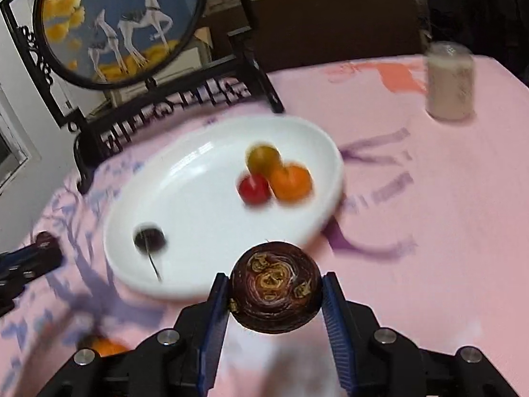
Robot gripper fingers open to 10 mm: is the dark brown fruit near 275,282 too wide to fit between them?
yes
If the dark brown fruit near 275,282 were picked up and set down at the white plate near 185,191, which way would it have moved across the image: left or right?
left
Suppose the dark brown fruit near 275,282 doesn't move. Would the white plate near 185,191 have to travel farther from the camera or closer to the camera to reach it?
closer
In the image, should the dark brown fruit near 275,282 move up or down to reach the white plate near 185,191?
up
